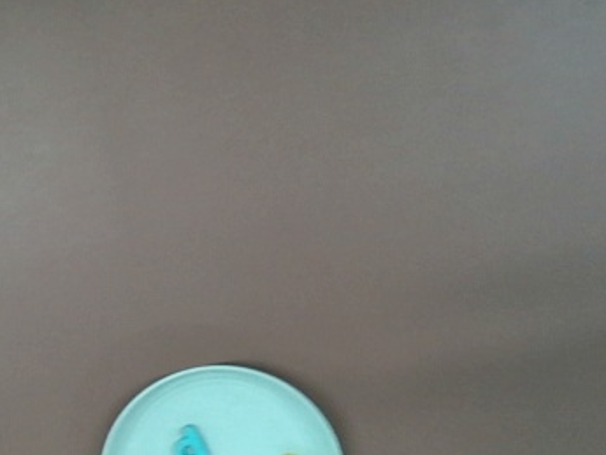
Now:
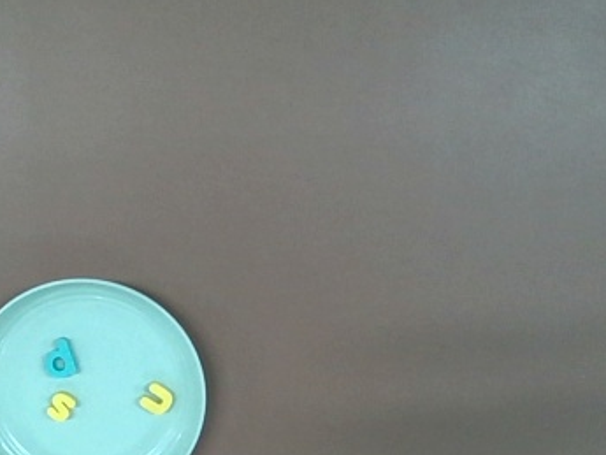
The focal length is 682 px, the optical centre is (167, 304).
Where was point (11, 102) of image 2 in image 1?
[102, 206]
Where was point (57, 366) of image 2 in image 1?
[187, 453]
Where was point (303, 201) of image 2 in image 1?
[407, 250]
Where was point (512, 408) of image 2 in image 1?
out of view
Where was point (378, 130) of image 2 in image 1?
[474, 166]
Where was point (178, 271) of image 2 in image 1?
[292, 341]
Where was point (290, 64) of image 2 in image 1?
[371, 117]
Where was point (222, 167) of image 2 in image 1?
[319, 232]
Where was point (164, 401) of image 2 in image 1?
out of view
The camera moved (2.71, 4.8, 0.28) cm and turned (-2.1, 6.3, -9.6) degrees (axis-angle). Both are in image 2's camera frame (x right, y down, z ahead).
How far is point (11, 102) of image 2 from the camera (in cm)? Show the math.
In image 1: (102, 206)
Lens distortion: small
With the camera's turn undone = (102, 206) rotated by (2.1, -6.3, 9.6) degrees = (45, 163)
Shift in y = 163 - 102 = 61 px
Pixels from centre = 163 - 304 = -141 px
Depth = (focal length × move down - pixels from centre × move ahead) / shift = (682 × 4.8 - (-141) × 0.28) / 61 = (3273.6 - (-39.48)) / 61 = 3313.08 / 61 = 54.3 cm
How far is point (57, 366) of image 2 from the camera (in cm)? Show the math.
In image 1: (187, 453)
Lens distortion: small
With the camera's turn undone = (187, 453) rotated by (2.1, -6.3, 9.6) degrees = (89, 423)
Shift in y = 423 - 366 = 57 px
Pixels from centre = 423 - 304 = 119 px
Depth = (focal length × move down - pixels from centre × move ahead) / shift = (682 × 4.8 - 119 × 0.28) / 57 = (3273.6 - 33.32) / 57 = 3240.28 / 57 = 56.8 cm
